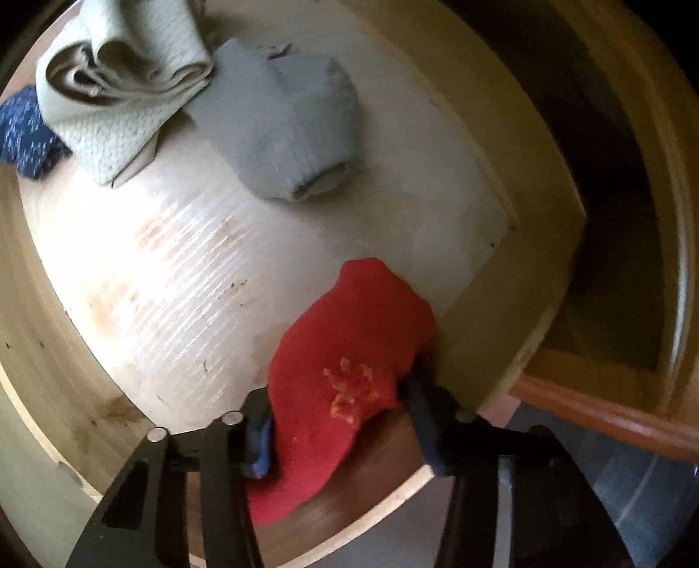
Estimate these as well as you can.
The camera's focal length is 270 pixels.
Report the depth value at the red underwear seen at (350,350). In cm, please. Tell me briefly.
Depth: 9.1 centimetres.
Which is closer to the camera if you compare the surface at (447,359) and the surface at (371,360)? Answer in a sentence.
I'd say the surface at (371,360).
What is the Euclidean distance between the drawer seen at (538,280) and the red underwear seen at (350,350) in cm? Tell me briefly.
Somewhere around 10.8 centimetres.
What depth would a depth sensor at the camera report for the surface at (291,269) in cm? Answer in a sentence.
That's 12.5 centimetres.
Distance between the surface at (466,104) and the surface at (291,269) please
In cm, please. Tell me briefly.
~16.7 centimetres
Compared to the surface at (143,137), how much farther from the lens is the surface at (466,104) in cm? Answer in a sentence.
I'd say 5.2 centimetres.
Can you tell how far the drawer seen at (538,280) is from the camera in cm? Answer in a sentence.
The drawer seen at (538,280) sits about 11.9 centimetres away.
